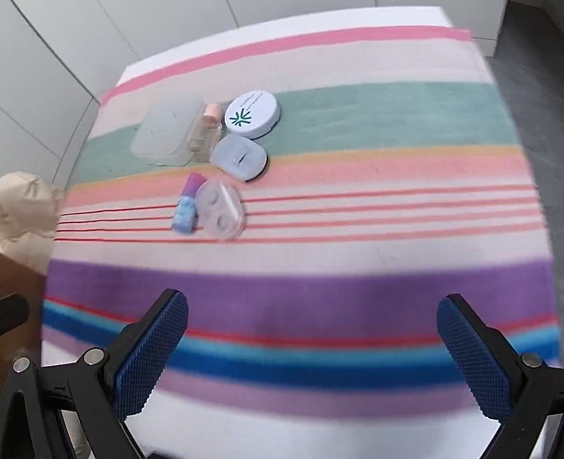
the spot at <495, 204> z-depth = 0.200 meters
the spot at <281, 132> to the spot at <139, 429> straight line = 0.328 meters
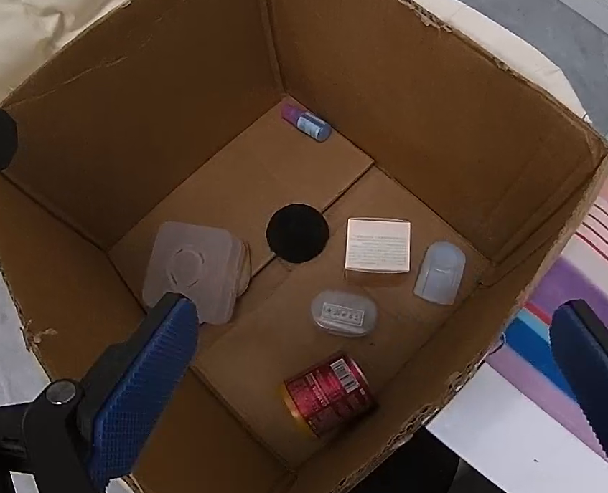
the spot at <485, 426> z-depth = 0.306 meters
the spot at <460, 198> to the spot at <525, 355> straight line = 0.142 meters
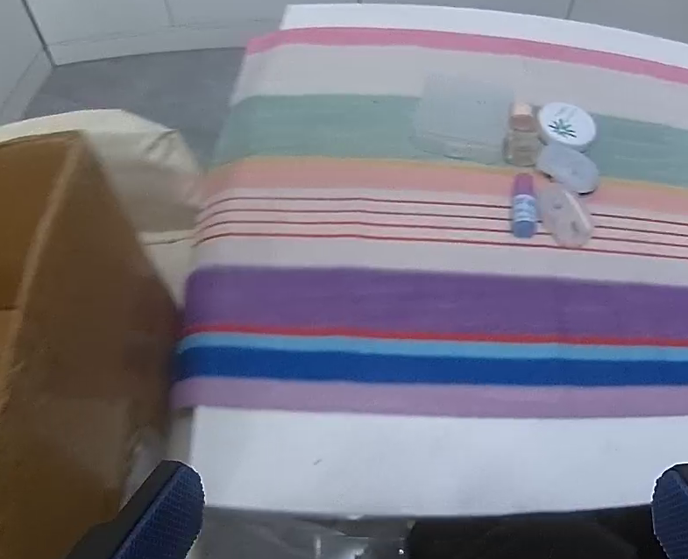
the spot at <571, 486> z-depth = 0.322 meters
the spot at <571, 486> to the spot at <474, 489> straight line = 0.068 meters
